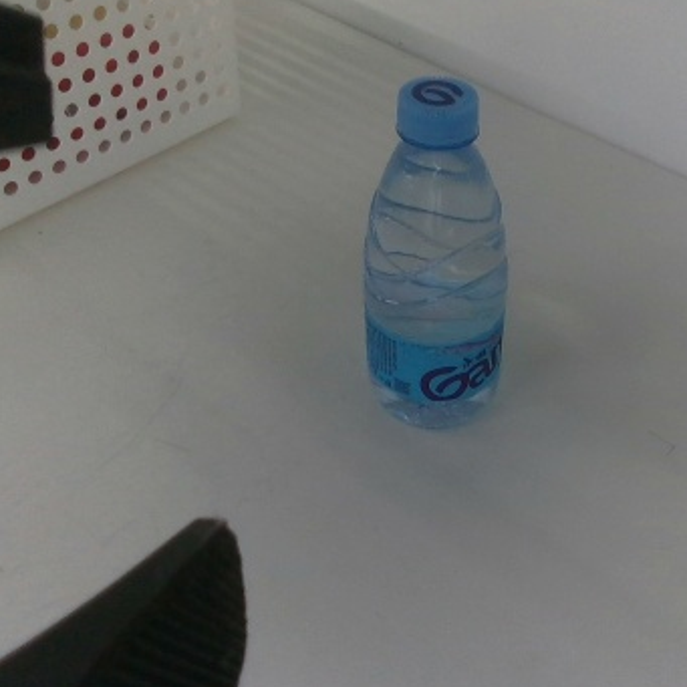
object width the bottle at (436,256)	6 cm.
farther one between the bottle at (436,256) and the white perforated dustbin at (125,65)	The white perforated dustbin.
